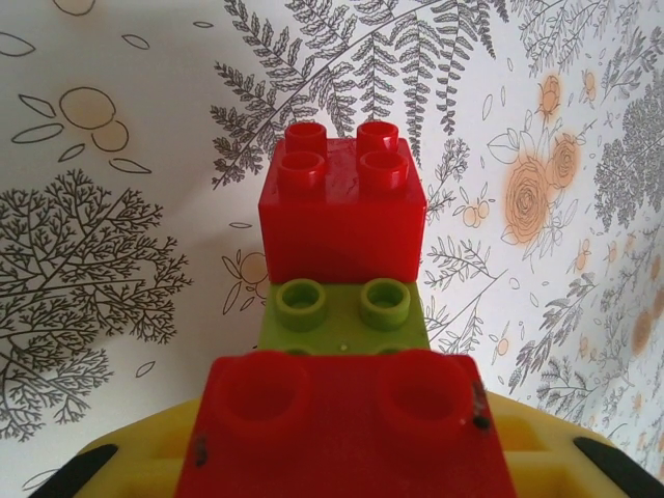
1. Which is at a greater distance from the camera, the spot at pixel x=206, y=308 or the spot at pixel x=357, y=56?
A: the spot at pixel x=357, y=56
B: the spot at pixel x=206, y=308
A
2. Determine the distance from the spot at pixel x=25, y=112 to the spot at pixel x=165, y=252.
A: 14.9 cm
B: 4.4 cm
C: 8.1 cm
B
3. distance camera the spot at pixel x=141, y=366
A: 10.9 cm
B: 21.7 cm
A
